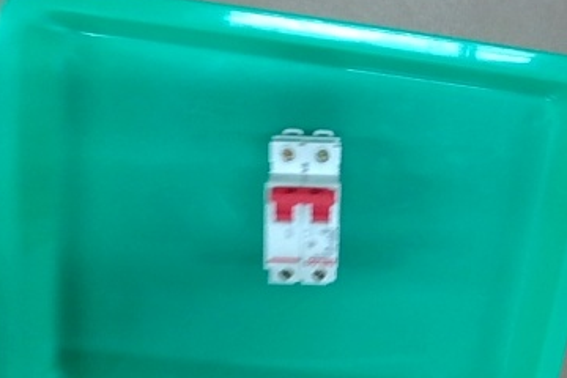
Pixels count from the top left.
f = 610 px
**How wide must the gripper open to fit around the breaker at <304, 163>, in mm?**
35 millimeters

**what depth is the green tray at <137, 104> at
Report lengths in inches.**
13.3 inches

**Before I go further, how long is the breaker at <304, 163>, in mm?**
78 millimeters

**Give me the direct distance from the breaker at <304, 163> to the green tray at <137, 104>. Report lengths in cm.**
10.6 centimeters

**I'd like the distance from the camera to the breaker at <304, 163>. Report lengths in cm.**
30.7 centimeters

